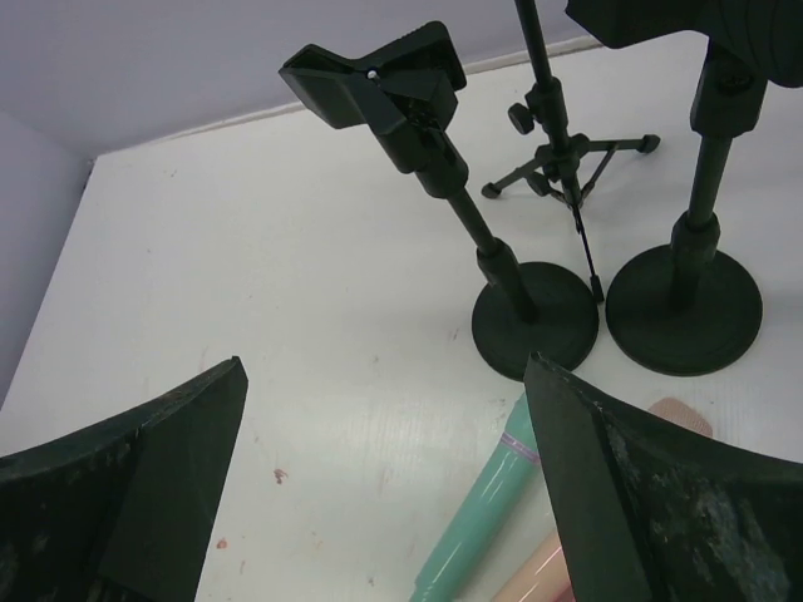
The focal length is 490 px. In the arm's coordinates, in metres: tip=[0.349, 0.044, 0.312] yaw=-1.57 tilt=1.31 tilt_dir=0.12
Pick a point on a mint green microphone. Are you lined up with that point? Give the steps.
Mint green microphone: at (515, 463)
Spot straight below the gripper: (547, 462)
Offset right in the picture ≈ -0.019 m
Offset up in the picture ≈ -0.003 m
Picture right, in the arm's axes = (cos(yaw), sin(yaw)) = (cos(-1.57), sin(-1.57)) = (0.001, -1.000)
Picture up, in the arm's axes = (-sin(yaw), cos(yaw)) = (1.000, 0.001)
Move = offset right × picture right + offset up × picture up = -0.019 × (0.001, -1.000) + (-0.003) × (1.000, 0.001) = (-0.003, 0.019) m
Goal = tip + move = (0.349, 0.044) + (-0.003, 0.019) = (0.346, 0.063) m
Distance to move = √((-0.003)² + 0.019²) = 0.019 m
Lined up (within 0.02 m)? 0.019 < 0.02, so yes
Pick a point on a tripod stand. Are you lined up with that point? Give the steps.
Tripod stand: at (558, 157)
Spot straight below the gripper: (547, 462)
Offset right in the picture ≈ 0.051 m
Offset up in the picture ≈ 0.211 m
Picture right, in the arm's axes = (cos(yaw), sin(yaw)) = (cos(-1.57), sin(-1.57)) = (0.001, -1.000)
Picture up, in the arm's axes = (-sin(yaw), cos(yaw)) = (1.000, 0.001)
Move = offset right × picture right + offset up × picture up = 0.051 × (0.001, -1.000) + 0.211 × (1.000, 0.001) = (0.211, -0.051) m
Goal = tip + move = (0.349, 0.044) + (0.211, -0.051) = (0.560, -0.007) m
Distance to move = √(0.211² + (-0.051)²) = 0.217 m
Lined up (within 0.02 m)? 0.217 ≥ 0.02, so no
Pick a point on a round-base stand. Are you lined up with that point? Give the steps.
Round-base stand: at (700, 339)
Spot straight below the gripper: (547, 462)
Offset right in the picture ≈ 0.127 m
Offset up in the picture ≈ 0.080 m
Picture right, in the arm's axes = (cos(yaw), sin(yaw)) = (cos(-1.57), sin(-1.57)) = (0.001, -1.000)
Picture up, in the arm's axes = (-sin(yaw), cos(yaw)) = (1.000, 0.001)
Move = offset right × picture right + offset up × picture up = 0.127 × (0.001, -1.000) + 0.080 × (1.000, 0.001) = (0.080, -0.127) m
Goal = tip + move = (0.349, 0.044) + (0.080, -0.127) = (0.429, -0.083) m
Distance to move = √(0.080² + (-0.127)²) = 0.150 m
Lined up (within 0.02 m)? 0.150 ≥ 0.02, so no
